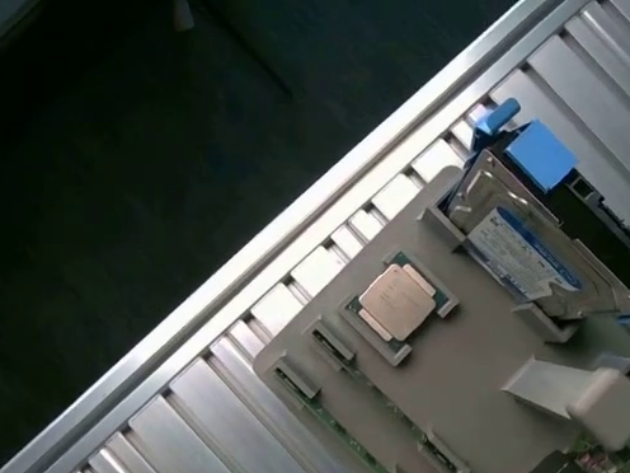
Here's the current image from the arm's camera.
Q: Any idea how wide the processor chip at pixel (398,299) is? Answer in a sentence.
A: I'd put it at 4.4 centimetres.
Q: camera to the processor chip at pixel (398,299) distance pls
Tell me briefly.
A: Approximately 34.5 centimetres.
